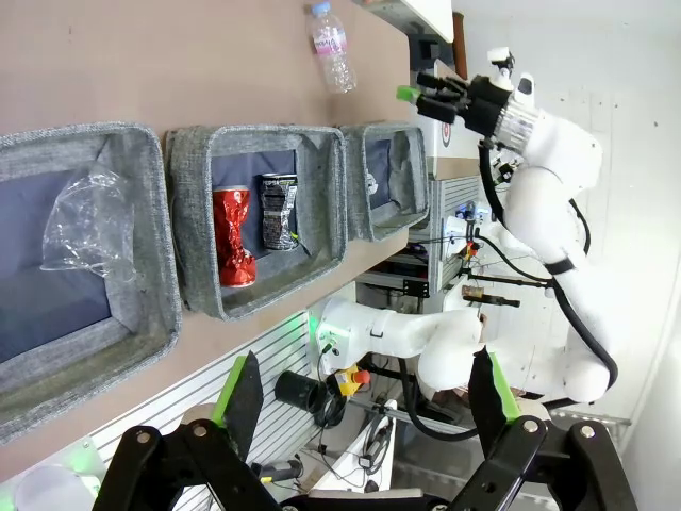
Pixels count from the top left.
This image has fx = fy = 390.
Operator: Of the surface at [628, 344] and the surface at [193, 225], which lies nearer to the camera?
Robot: surface at [193, 225]
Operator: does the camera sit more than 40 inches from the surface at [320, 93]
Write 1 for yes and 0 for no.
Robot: 0
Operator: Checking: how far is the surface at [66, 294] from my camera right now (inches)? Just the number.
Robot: 12.3
